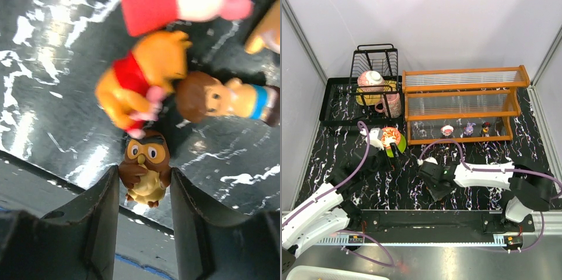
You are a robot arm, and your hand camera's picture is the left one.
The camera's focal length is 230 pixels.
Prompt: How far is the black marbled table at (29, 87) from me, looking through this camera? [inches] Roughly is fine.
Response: roughly 5 in

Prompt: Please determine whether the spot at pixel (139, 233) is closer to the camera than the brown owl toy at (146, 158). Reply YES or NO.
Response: NO

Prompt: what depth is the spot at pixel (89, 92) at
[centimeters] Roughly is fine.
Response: roughly 13 cm

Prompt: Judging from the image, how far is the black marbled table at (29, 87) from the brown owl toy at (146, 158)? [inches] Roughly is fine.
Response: roughly 3 in

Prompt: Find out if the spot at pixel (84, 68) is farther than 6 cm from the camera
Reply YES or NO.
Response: YES

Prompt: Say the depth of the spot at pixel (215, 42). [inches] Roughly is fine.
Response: roughly 4 in

